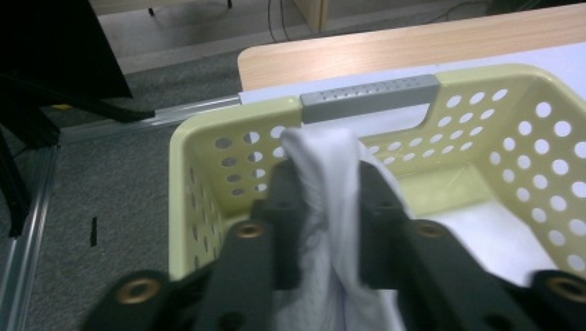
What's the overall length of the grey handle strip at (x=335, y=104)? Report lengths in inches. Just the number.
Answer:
3
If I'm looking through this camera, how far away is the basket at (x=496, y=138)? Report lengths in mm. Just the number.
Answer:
203
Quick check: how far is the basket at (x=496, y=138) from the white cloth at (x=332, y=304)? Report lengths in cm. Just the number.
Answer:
18
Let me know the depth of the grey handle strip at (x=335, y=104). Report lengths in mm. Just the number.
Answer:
158
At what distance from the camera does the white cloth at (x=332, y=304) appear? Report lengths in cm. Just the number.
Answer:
9
